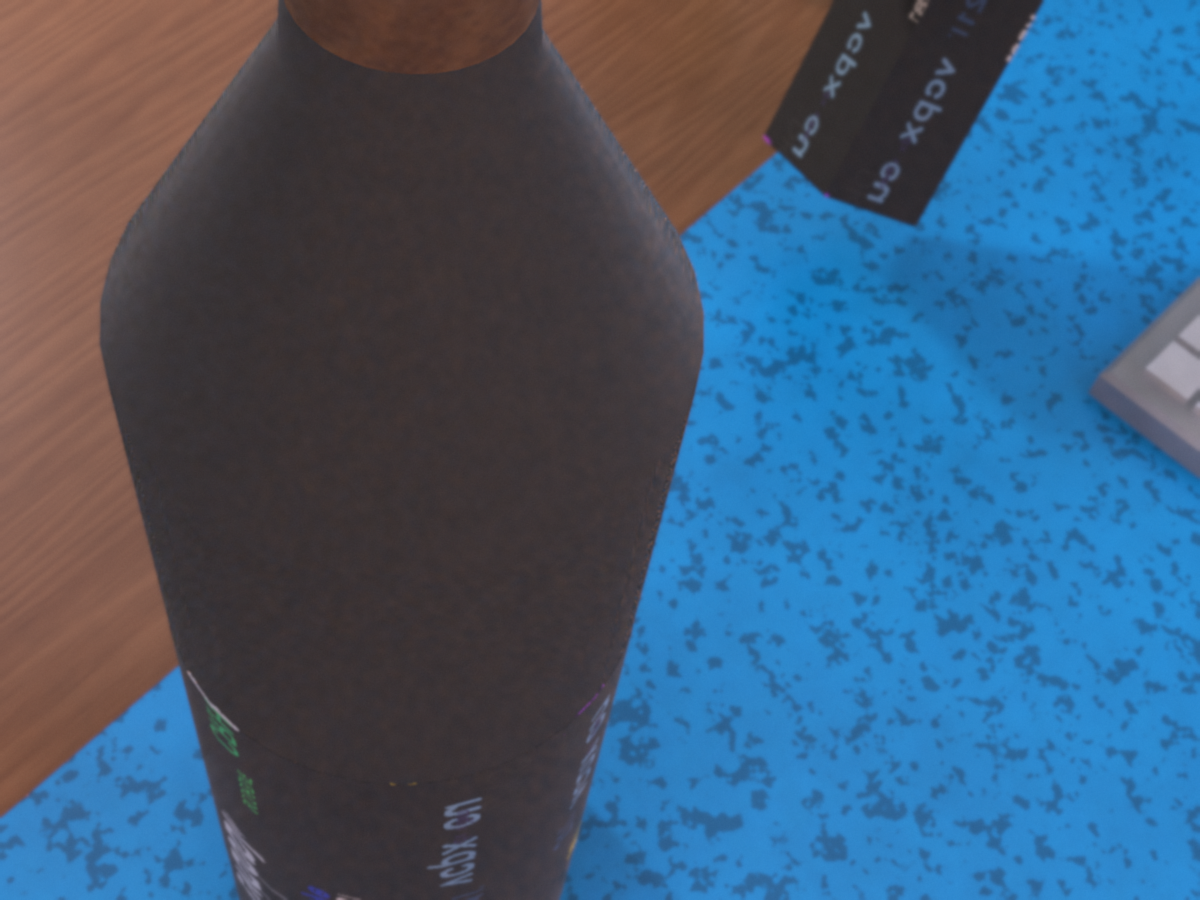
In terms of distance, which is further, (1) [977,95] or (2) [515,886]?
(1) [977,95]

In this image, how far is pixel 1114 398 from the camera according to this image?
0.535m

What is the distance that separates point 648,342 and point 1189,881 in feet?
1.003

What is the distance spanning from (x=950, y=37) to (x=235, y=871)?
1.007ft

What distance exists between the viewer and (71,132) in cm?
55.9

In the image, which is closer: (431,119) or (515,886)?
(431,119)

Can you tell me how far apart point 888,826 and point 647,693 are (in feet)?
0.246

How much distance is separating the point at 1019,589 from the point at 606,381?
0.309 m

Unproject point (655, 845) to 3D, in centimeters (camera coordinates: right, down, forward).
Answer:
(1.5, 10.6, 44.9)

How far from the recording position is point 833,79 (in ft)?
1.698

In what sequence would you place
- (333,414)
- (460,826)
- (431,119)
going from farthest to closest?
(460,826)
(333,414)
(431,119)

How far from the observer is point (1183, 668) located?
19.44 inches

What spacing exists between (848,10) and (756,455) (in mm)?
140

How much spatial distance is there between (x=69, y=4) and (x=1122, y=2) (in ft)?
1.284

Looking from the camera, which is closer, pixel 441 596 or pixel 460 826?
pixel 441 596

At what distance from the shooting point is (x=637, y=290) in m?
0.227

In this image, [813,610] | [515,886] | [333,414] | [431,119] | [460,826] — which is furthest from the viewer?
[813,610]

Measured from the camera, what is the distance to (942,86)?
19.82 inches

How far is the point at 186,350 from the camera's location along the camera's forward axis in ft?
0.718

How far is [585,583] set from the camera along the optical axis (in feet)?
0.815

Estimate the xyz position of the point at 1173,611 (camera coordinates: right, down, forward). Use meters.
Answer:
(0.172, 0.048, 0.504)

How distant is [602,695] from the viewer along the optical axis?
1.009ft

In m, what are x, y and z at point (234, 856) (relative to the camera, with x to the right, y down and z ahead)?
(-0.082, 0.091, 0.378)
